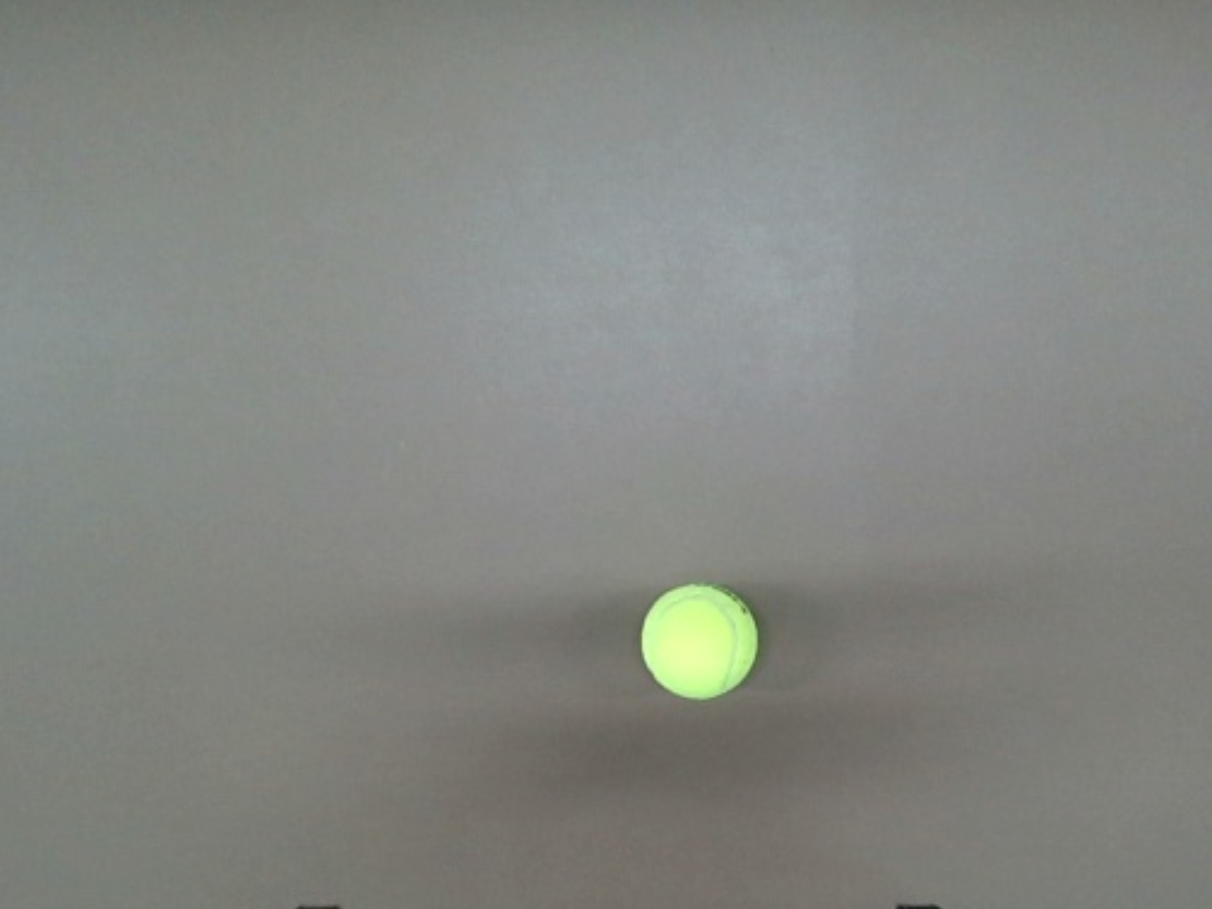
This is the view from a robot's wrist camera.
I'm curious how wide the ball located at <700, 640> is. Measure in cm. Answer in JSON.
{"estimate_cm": 6}

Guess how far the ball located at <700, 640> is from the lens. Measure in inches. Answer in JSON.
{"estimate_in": 19}

